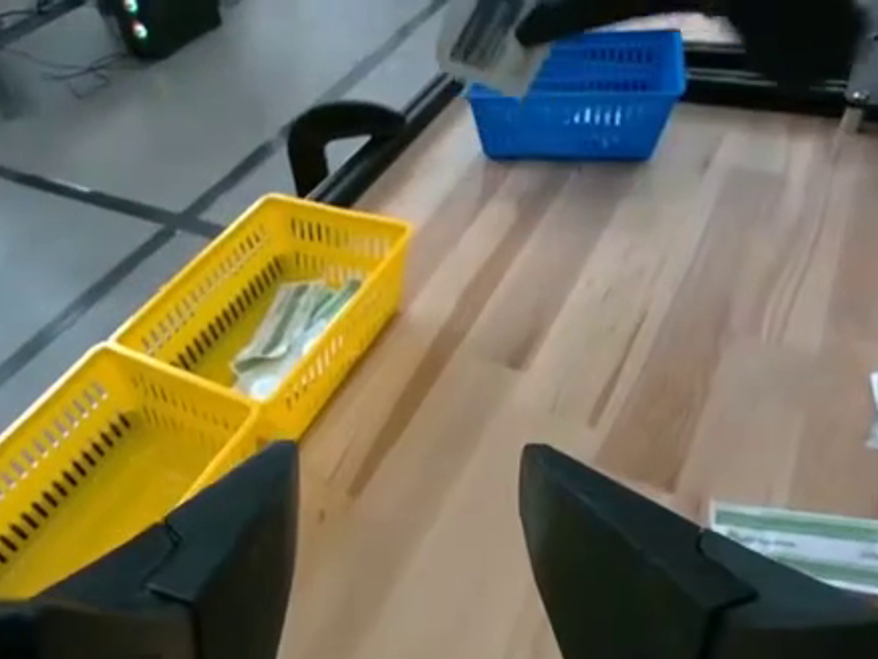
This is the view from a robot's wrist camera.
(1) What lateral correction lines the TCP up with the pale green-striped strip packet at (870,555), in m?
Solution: right by 0.196 m
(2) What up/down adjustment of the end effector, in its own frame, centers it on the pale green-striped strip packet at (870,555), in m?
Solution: down by 0.106 m
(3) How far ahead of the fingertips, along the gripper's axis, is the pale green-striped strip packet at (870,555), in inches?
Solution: around 4.9 in
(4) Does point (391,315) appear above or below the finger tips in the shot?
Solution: above
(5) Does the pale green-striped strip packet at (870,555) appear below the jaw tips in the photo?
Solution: yes
